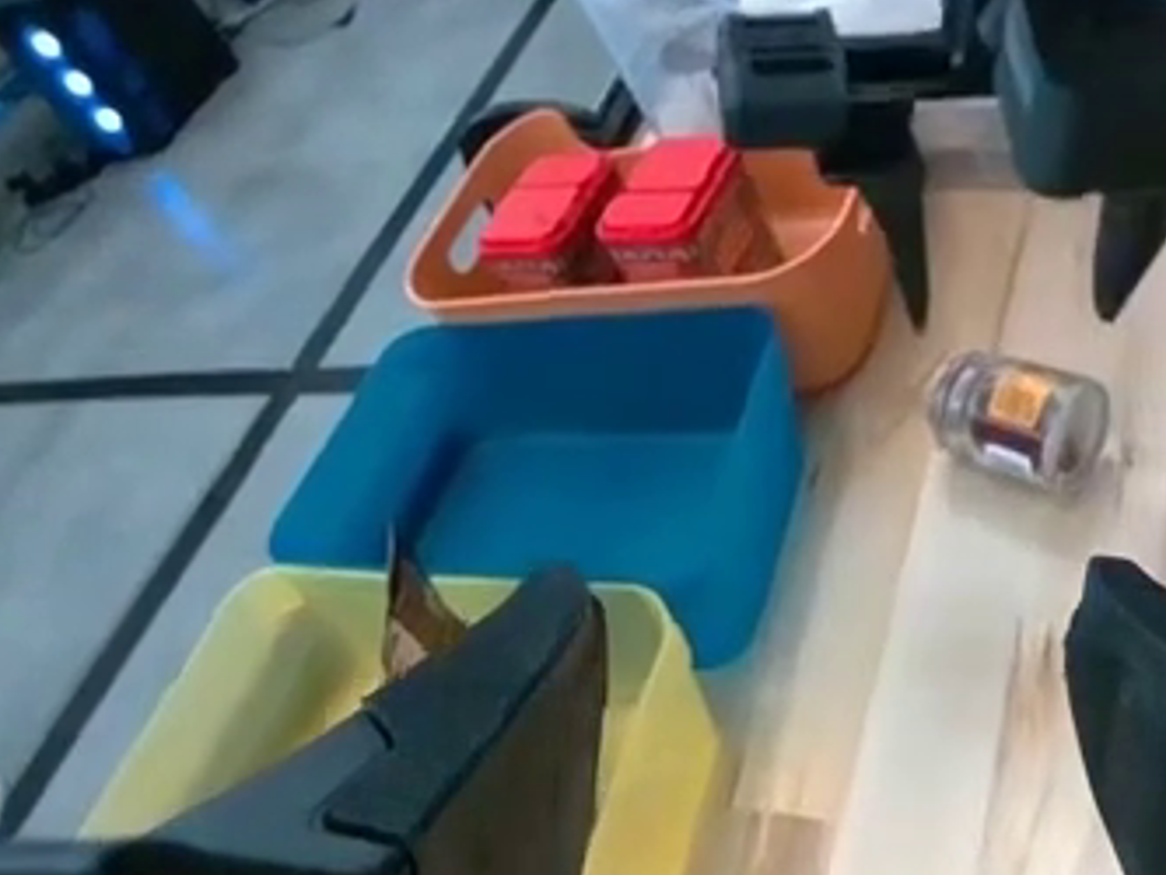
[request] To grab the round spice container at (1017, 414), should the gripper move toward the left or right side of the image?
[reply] right
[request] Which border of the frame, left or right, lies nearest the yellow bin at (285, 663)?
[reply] left
